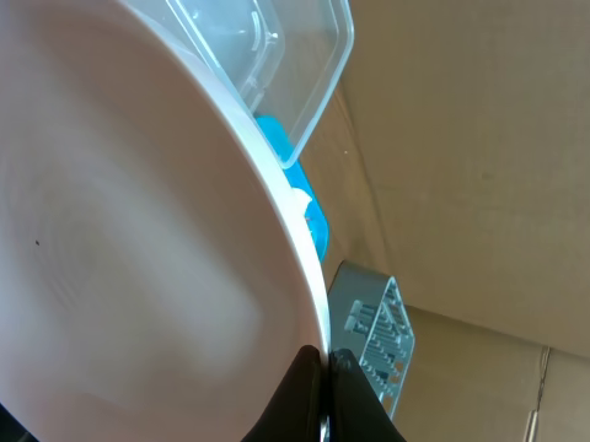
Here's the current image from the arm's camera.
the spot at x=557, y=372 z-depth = 44 inches
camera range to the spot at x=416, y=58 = 21 inches
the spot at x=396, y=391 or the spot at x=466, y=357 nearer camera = The spot at x=396, y=391
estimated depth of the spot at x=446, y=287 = 43 inches
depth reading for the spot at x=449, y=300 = 46 inches
